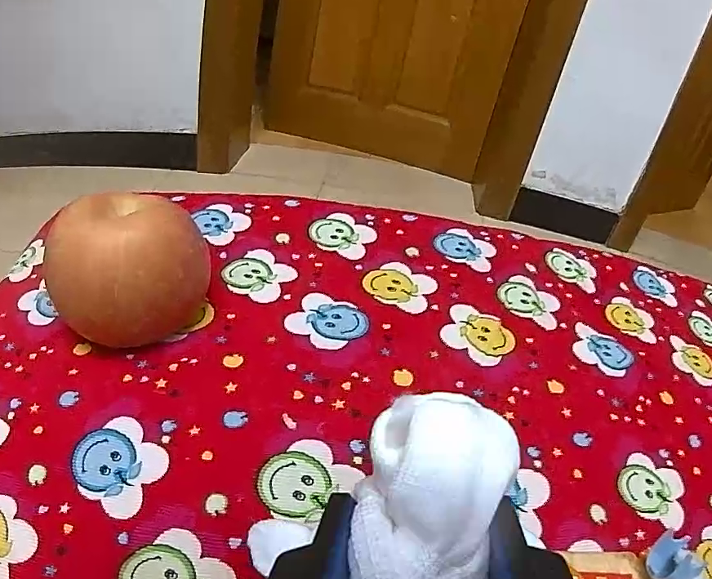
Pixel (586, 141) sits one hundred thirty-two centimetres from the camera.
In this image, the depth of pixel (505, 220) is roughly one hundred fifty centimetres.
For pixel (147, 506) versus pixel (566, 167), closer to the camera is pixel (147, 506).
As far as I can tell, pixel (505, 180) is one hundred forty-four centimetres from the camera.
Pixel (465, 213) appears at a camera distance of one hundred forty-nine centimetres.
Measured from the camera, pixel (549, 354) is twenty-four centimetres away.
